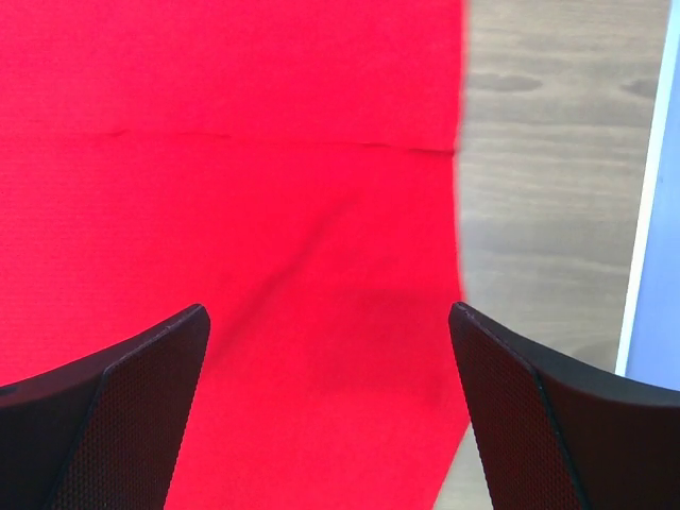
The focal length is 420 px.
Operator: What's the range from the camera to point [625, 225] in m? Just the number.
Robot: 0.256
Operator: What distance is point [292, 474] from the camera at in m? Just the number.
Robot: 0.262
Operator: Where along the depth axis is point [580, 346], counting from the camera in m? Just the number.
Robot: 0.260
